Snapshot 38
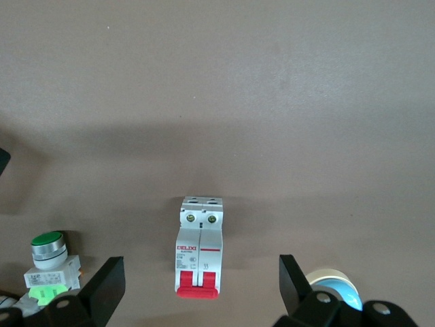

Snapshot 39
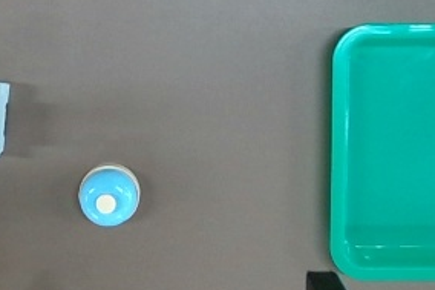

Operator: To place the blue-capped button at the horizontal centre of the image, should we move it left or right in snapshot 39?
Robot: right
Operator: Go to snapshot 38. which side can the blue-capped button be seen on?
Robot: right
